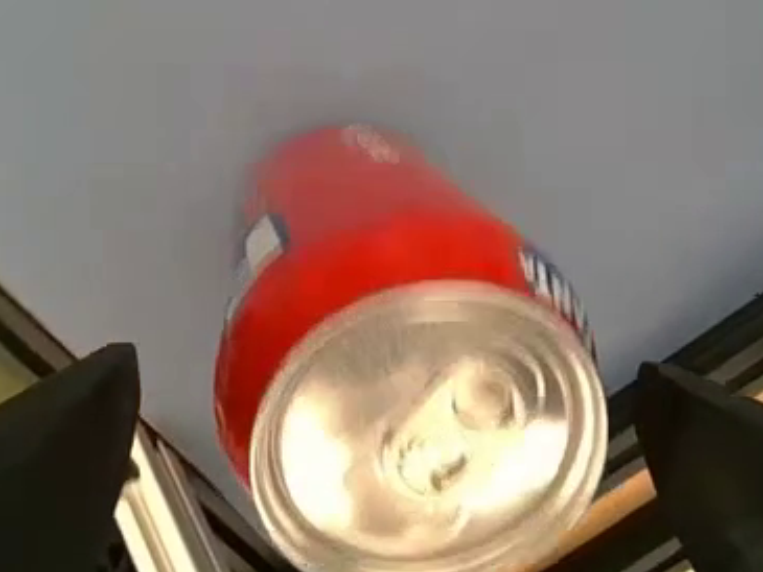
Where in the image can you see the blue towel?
No blue towel in view, so I can't say.
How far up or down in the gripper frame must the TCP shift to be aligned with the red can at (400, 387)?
5 millimeters up.
